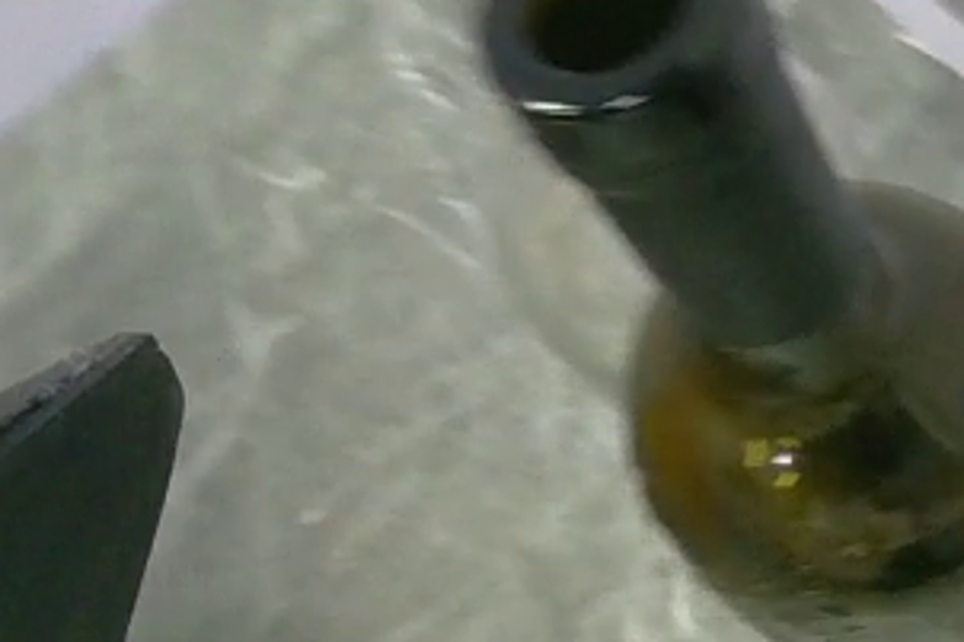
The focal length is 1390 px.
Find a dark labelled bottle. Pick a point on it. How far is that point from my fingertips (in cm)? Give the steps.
Where the fingertips would meet: pixel (571, 376), depth ≈ 14.9 cm
Dark labelled bottle: pixel (850, 295), depth ≈ 18.1 cm
Ahead = object depth - fingertip depth = 18.1 - 14.9 = 3.2 cm
Right of the fingertips ≈ 3.5 cm
Down from the fingertips ≈ -0.6 cm
Total distance = sqrt(ahead^2 + right^2 + down^2) = sqrt(3.2^2 + 3.5^2 + (-0.6)^2) = 4.8 cm
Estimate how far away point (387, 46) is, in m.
0.568
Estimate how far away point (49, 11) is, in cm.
60.8
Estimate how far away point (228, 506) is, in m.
0.483
